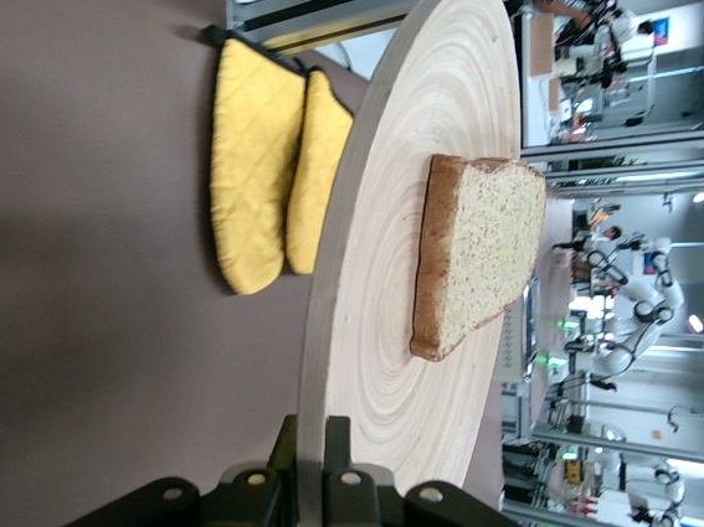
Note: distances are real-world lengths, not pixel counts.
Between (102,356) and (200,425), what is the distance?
121 mm

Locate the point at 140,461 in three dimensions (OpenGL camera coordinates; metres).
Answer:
(-0.163, -0.154, -0.362)

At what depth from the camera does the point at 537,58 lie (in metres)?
2.163

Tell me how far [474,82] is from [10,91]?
270mm

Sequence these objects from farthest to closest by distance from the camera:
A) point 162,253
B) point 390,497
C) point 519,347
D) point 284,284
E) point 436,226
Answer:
point 519,347
point 284,284
point 162,253
point 436,226
point 390,497

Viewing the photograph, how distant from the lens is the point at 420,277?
24.2 centimetres

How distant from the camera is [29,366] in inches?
11.47

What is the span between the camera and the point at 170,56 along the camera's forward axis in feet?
1.287

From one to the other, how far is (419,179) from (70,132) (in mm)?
240

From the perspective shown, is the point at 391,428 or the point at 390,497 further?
the point at 391,428

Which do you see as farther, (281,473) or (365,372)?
(365,372)

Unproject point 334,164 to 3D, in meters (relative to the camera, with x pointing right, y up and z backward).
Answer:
(-0.021, 0.117, -0.576)

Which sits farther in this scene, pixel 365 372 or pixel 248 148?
pixel 248 148

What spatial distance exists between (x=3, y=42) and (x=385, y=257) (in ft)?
0.865

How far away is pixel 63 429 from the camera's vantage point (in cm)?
31.0

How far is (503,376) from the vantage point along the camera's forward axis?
0.928m

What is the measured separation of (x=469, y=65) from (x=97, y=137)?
254 mm

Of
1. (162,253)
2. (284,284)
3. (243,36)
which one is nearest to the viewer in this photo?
(162,253)

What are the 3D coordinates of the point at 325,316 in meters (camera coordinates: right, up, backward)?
(-0.007, -0.014, -0.124)

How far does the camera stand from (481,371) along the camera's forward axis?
343mm

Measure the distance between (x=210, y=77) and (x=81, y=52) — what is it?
12.2 centimetres

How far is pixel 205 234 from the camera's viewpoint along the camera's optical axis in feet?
1.397

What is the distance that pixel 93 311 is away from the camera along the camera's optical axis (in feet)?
1.084
